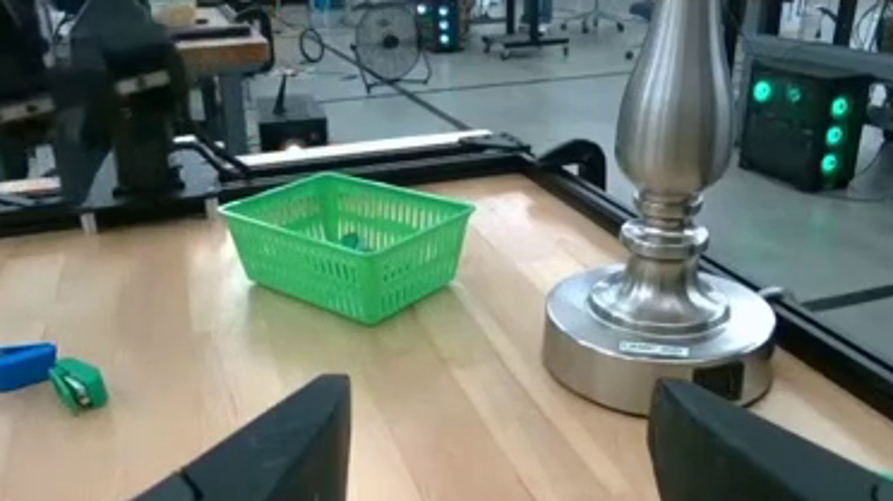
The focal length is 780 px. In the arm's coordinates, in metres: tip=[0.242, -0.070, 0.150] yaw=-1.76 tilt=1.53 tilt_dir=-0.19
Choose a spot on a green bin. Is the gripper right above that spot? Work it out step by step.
Green bin: pixel (308, 245)
Going straight down, the gripper lands: below the image
Gap right in the image ≈ -0.098 m
Gap up in the image ≈ 0.380 m
Image right, in the arm's axes = (cos(yaw), sin(yaw)) = (cos(-1.76), sin(-1.76)) = (-0.188, -0.982)
Image up, in the arm's axes = (-sin(yaw), cos(yaw)) = (0.982, -0.188)
Move = gap right × image right + gap up × image up = -0.098 × (-0.188, -0.982) + 0.380 × (0.982, -0.188) = (0.392, 0.025) m
Goal = tip + move = (0.242, -0.070) + (0.392, 0.025) = (0.634, -0.045) m
Length of the move = √(0.392² + 0.025²) = 0.393 m
Lined up (within 0.02 m)? 0.393 ≥ 0.02, so no
